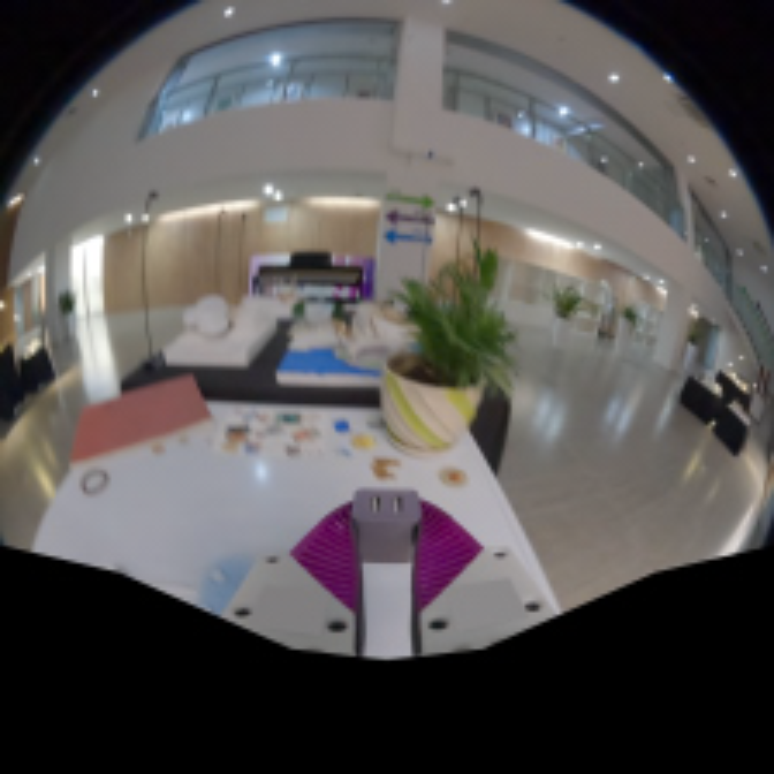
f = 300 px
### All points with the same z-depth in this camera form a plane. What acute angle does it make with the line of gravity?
about 25 degrees

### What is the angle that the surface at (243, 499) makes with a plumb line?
about 90 degrees

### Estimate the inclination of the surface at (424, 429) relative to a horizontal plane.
about 80 degrees

